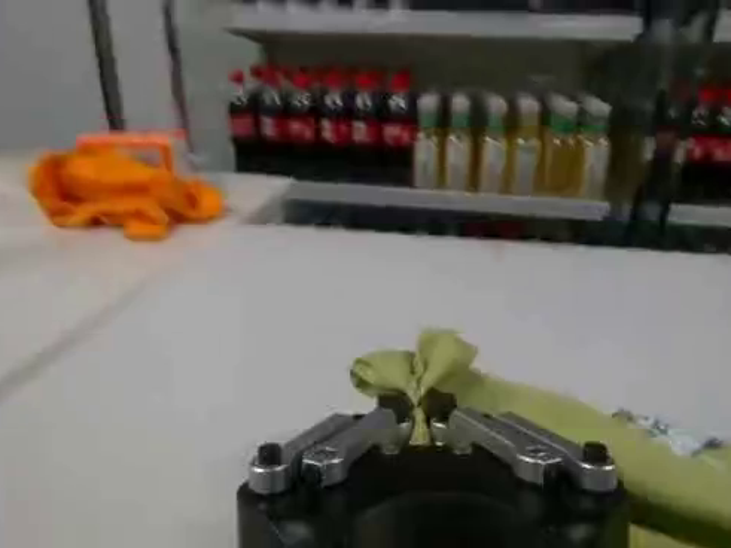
**what is distance of the point at column 538, row 332 to the camera
Roughly is fine. Answer in a sentence.**
From the lens, the point at column 538, row 332 is about 40 cm away.

**what is distance of the point at column 410, row 148 to the camera
Roughly is fine. Answer in a sentence.**
From the lens, the point at column 410, row 148 is about 109 cm away.

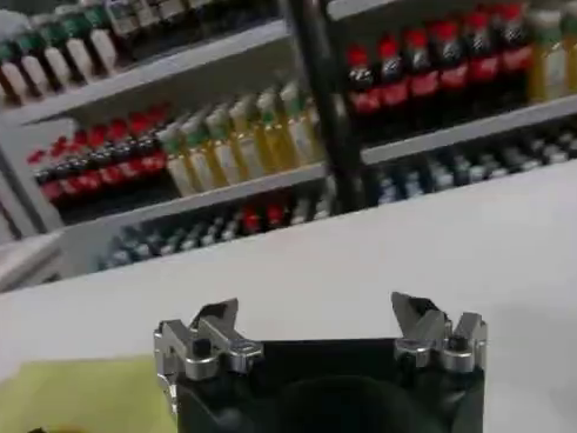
**what is distance of the point at column 193, row 242 to the camera
Roughly is fine. Answer in a sentence.**
From the lens, the point at column 193, row 242 is about 123 cm away.

**what is distance of the point at column 141, row 52 to the camera
Roughly is fine. Answer in a sentence.**
From the lens, the point at column 141, row 52 is about 105 cm away.

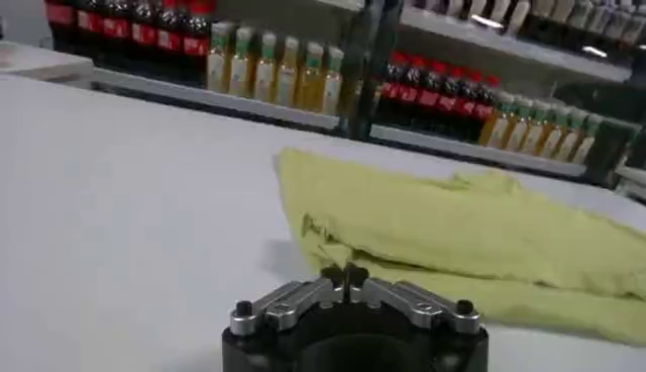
**what is distance of the T-shirt seen at column 474, row 244 to the camera
Roughly is fine. Answer in a sentence.**
From the lens, the T-shirt seen at column 474, row 244 is about 34 cm away.

**what is distance of the point at column 380, row 183 to the camera
Roughly is fine. Answer in a sentence.**
From the lens, the point at column 380, row 183 is about 44 cm away.

